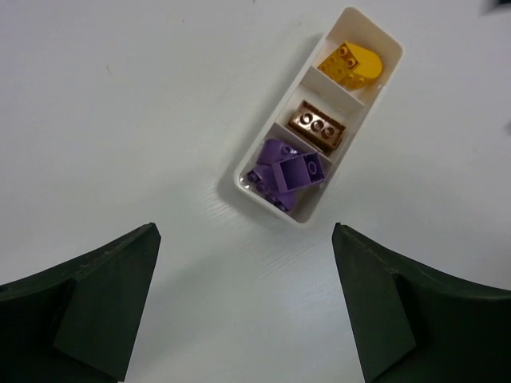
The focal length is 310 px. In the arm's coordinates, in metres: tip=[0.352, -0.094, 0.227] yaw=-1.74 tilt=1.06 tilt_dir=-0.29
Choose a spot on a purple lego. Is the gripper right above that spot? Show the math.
Purple lego: at (299, 171)
Going straight down, the gripper lands at: (210, 241)
Error right in the image ≈ 0.086 m
Error up in the image ≈ 0.071 m
Image right, in the arm's axes = (cos(yaw), sin(yaw)) = (cos(-1.74), sin(-1.74)) = (-0.168, -0.986)
Image up, in the arm's axes = (-sin(yaw), cos(yaw)) = (0.986, -0.168)
Move = error right × image right + error up × image up = 0.086 × (-0.168, -0.986) + 0.071 × (0.986, -0.168) = (0.056, -0.097) m
Target = tip + move = (0.352, -0.094) + (0.056, -0.097) = (0.408, -0.191) m
Distance to move = √(0.056² + (-0.097)²) = 0.112 m
Lined up (within 0.02 m)? 0.112 ≥ 0.02, so no
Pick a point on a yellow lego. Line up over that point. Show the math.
Yellow lego: at (352, 65)
Going straight down, the gripper lands at: (210, 241)
Error right in the image ≈ 0.161 m
Error up in the image ≈ 0.207 m
Image right, in the arm's axes = (cos(yaw), sin(yaw)) = (cos(-1.74), sin(-1.74)) = (-0.168, -0.986)
Image up, in the arm's axes = (-sin(yaw), cos(yaw)) = (0.986, -0.168)
Move = error right × image right + error up × image up = 0.161 × (-0.168, -0.986) + 0.207 × (0.986, -0.168) = (0.177, -0.194) m
Target = tip + move = (0.352, -0.094) + (0.177, -0.194) = (0.529, -0.288) m
Distance to move = √(0.177² + (-0.194)²) = 0.263 m
Lined up to begin with (within 0.02 m)? 0.263 ≥ 0.02, so no
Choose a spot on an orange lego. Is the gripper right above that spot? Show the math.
Orange lego: at (318, 128)
Going straight down, the gripper lands at: (210, 241)
Error right in the image ≈ 0.127 m
Error up in the image ≈ 0.136 m
Image right, in the arm's axes = (cos(yaw), sin(yaw)) = (cos(-1.74), sin(-1.74)) = (-0.168, -0.986)
Image up, in the arm's axes = (-sin(yaw), cos(yaw)) = (0.986, -0.168)
Move = error right × image right + error up × image up = 0.127 × (-0.168, -0.986) + 0.136 × (0.986, -0.168) = (0.113, -0.148) m
Target = tip + move = (0.352, -0.094) + (0.113, -0.148) = (0.465, -0.242) m
Distance to move = √(0.113² + (-0.148)²) = 0.186 m
Lined up (within 0.02 m)? 0.186 ≥ 0.02, so no
